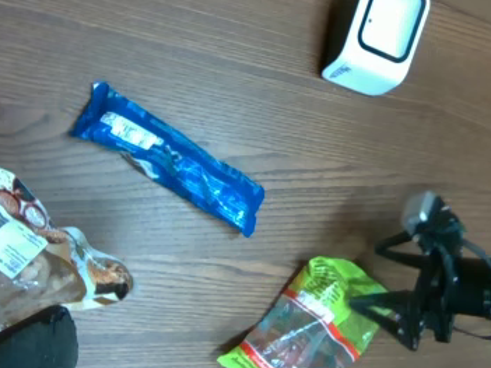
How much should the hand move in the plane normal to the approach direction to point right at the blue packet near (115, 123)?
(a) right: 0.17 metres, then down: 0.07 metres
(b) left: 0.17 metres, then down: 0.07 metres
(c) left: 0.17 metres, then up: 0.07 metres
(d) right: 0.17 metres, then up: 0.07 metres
(b) left: 0.17 metres, then down: 0.07 metres
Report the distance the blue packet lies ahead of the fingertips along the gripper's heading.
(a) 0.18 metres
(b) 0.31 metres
(b) 0.31 metres
